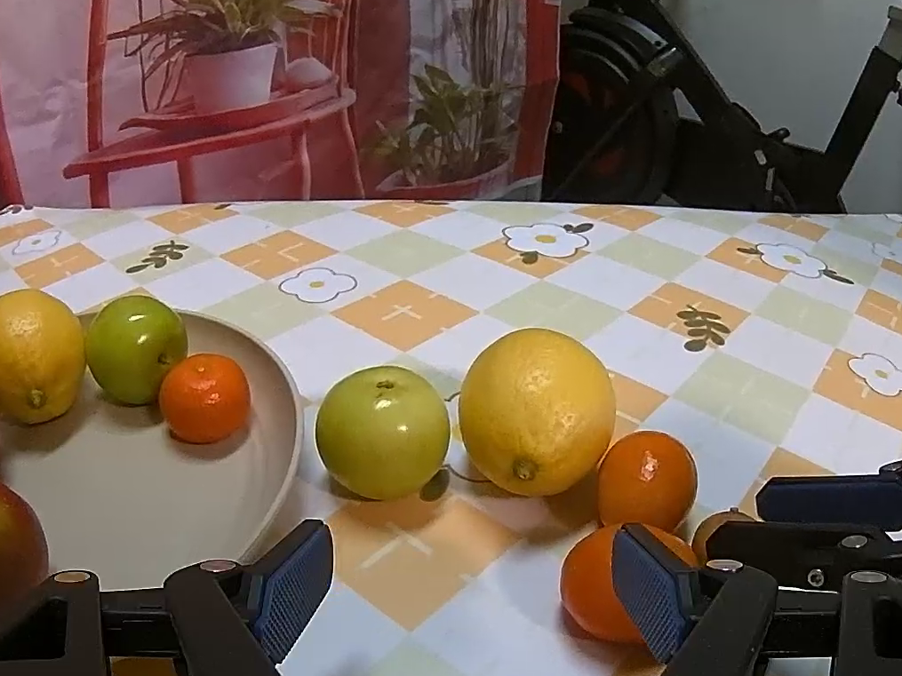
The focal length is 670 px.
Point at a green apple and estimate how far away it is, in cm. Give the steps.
Location: (382, 433)
Edges: (319, 455), (447, 410)
Apparent span = sqrt((447 - 319)**2 + (455 - 410)**2) = 136 px
True span ~ 4.7 cm
Distance = focal length * true span / apparent span = 670 * 4.7 / 136 = 23.2 cm
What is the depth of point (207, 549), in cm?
20.7
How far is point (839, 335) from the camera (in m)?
0.350
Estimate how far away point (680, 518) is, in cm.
21.4
